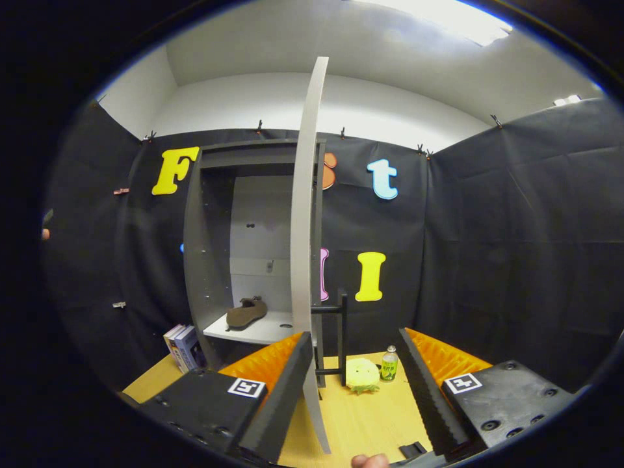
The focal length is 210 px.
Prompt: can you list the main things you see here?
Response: cabinet, brown shoe, books, bottle, round pale yellow toy, wall letters, gripper

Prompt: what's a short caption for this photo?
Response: robot gripper facing an open cabinet

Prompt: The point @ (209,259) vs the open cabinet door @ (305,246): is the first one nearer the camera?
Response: no

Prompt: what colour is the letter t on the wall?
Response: light blue

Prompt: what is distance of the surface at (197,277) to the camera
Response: 571 millimeters

